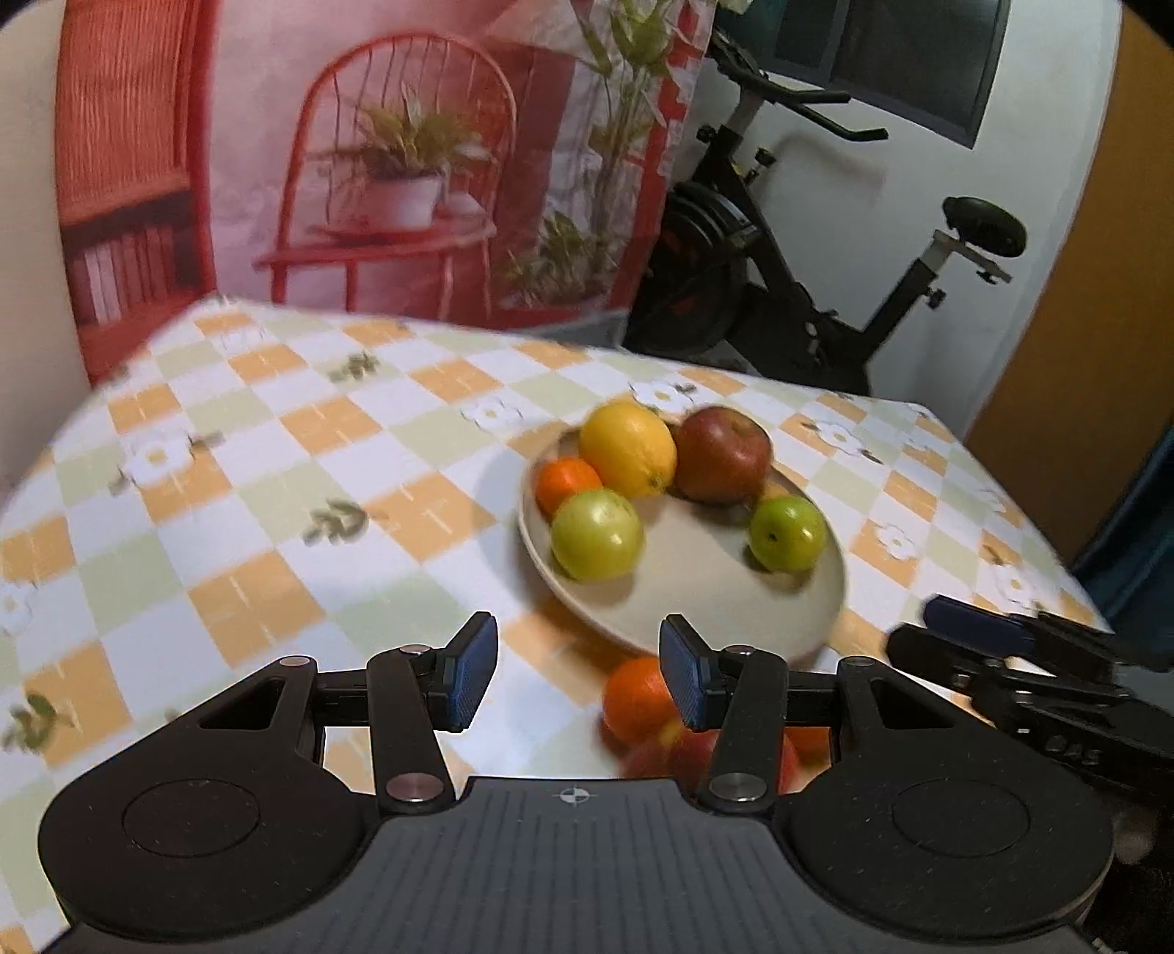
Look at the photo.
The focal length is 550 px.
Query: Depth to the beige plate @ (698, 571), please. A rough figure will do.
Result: Close to 30 cm.
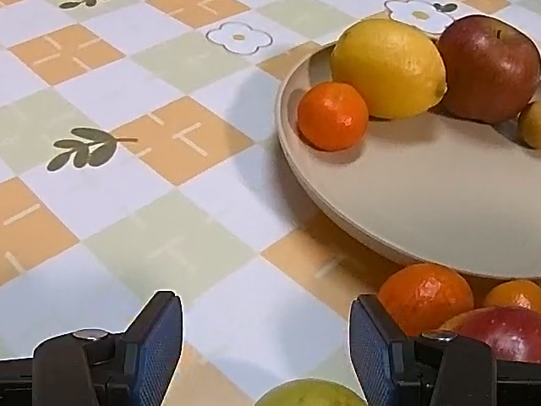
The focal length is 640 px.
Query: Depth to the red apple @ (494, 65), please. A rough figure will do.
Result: Close to 33 cm.
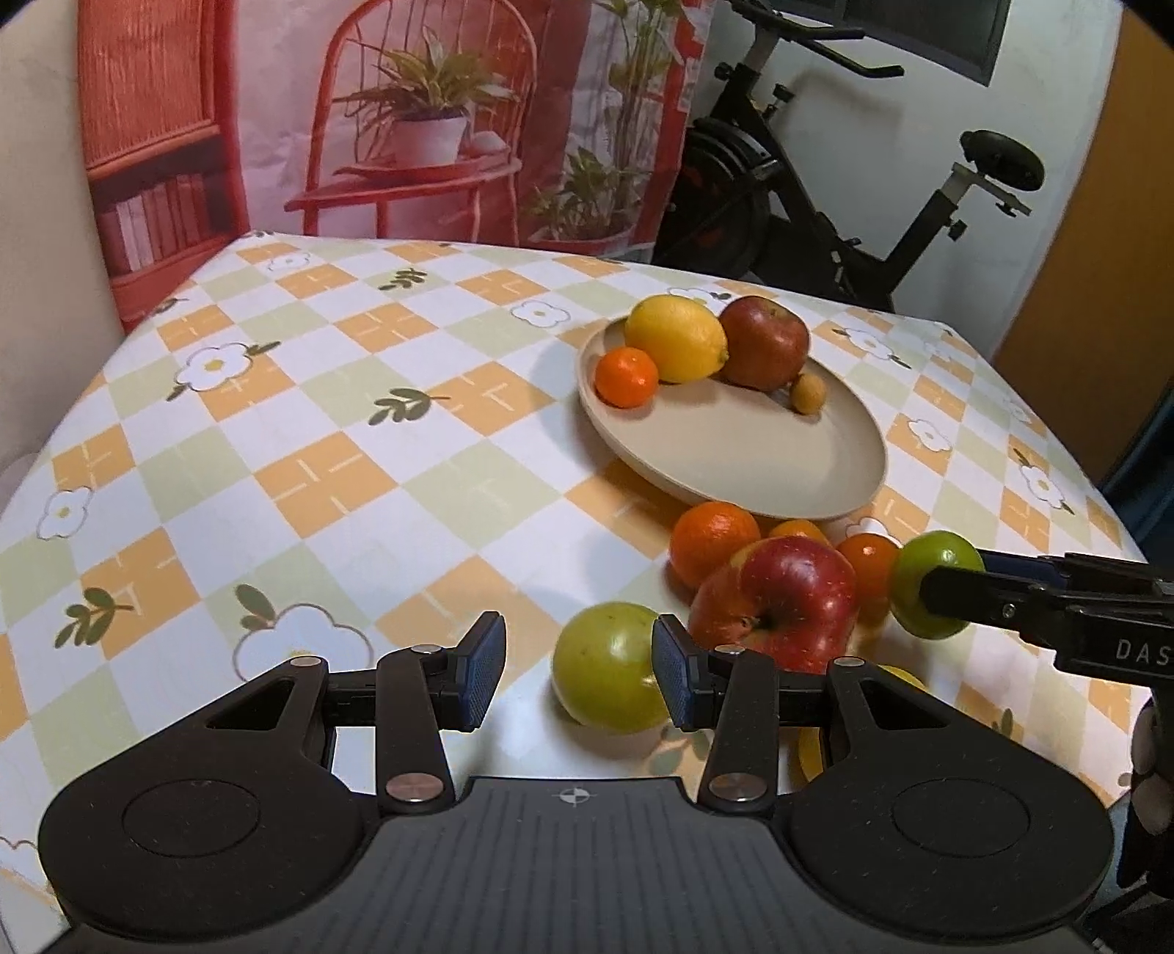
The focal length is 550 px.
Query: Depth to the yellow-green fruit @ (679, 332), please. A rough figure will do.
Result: Close to 31 cm.
